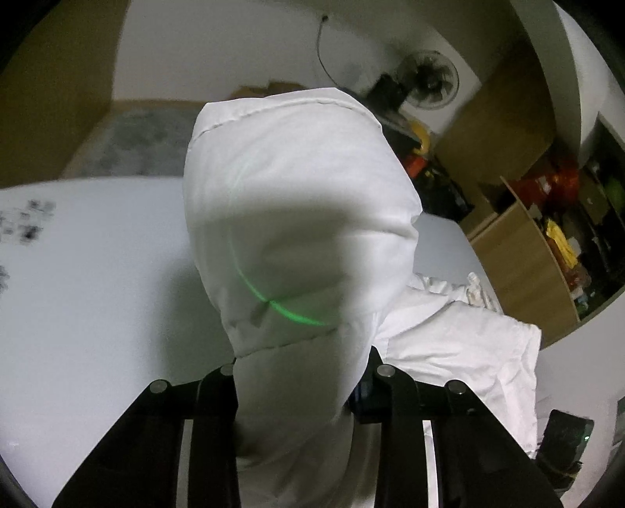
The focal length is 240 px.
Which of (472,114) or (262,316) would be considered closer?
(262,316)

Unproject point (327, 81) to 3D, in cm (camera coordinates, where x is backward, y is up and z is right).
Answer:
(-126.0, 116.1, 12.6)

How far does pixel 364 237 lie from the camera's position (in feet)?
0.269

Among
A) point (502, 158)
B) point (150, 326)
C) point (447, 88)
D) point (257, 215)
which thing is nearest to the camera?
point (257, 215)

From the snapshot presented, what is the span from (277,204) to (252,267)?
0.075ft

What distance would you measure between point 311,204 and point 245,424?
0.268 ft

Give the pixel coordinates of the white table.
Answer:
[86, 281]

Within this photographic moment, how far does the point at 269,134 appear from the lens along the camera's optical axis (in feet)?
0.280

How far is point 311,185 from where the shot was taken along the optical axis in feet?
0.258

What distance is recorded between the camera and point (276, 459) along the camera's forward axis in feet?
0.225

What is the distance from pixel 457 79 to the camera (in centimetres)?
97.9

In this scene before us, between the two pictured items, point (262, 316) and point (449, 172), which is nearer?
point (262, 316)

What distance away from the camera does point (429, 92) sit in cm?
112.0

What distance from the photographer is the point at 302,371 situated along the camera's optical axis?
77 mm

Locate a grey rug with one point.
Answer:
(141, 141)

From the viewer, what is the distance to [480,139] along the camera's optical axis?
1.523 m

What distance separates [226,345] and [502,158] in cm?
221.2

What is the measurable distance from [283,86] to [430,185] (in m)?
1.361

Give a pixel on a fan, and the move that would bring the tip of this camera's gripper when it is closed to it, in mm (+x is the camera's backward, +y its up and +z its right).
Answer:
[429,84], offset (-927, 1115, 746)

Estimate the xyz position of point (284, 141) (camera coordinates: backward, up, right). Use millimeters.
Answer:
(-84, 45, -9)
